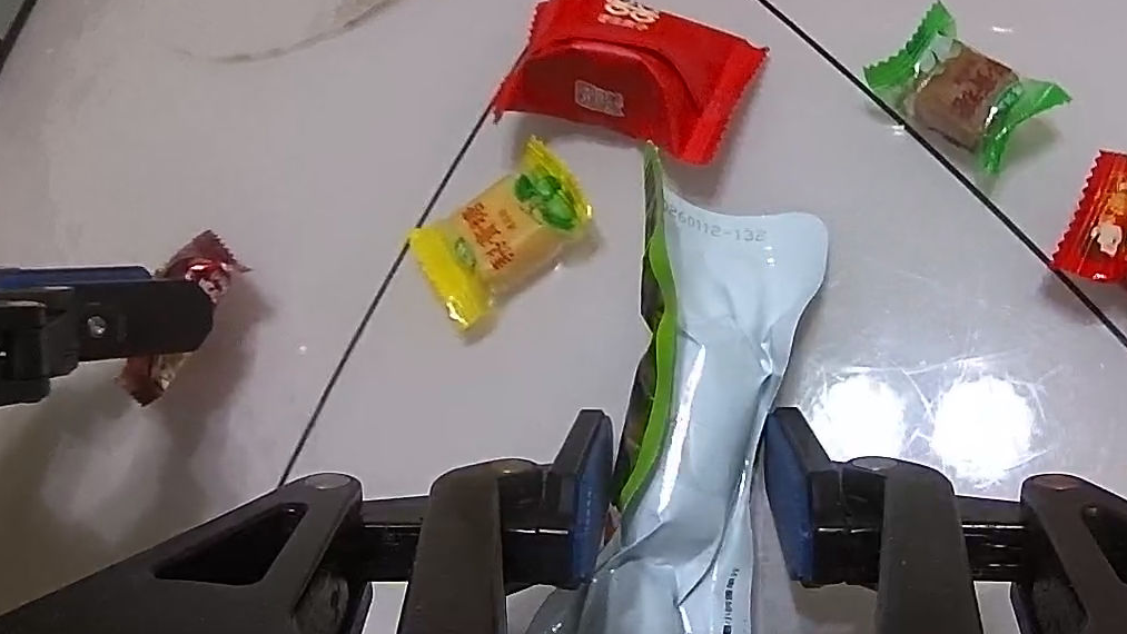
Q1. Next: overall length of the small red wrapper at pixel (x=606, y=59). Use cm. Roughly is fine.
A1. 6 cm.

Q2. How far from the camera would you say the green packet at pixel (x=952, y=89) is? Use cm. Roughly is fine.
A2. 19 cm.

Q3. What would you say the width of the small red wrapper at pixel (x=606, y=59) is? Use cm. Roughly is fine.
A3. 3 cm.

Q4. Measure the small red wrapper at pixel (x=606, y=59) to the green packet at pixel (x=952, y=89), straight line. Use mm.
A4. 85 mm.

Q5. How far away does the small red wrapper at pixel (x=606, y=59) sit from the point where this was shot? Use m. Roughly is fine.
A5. 0.20 m.

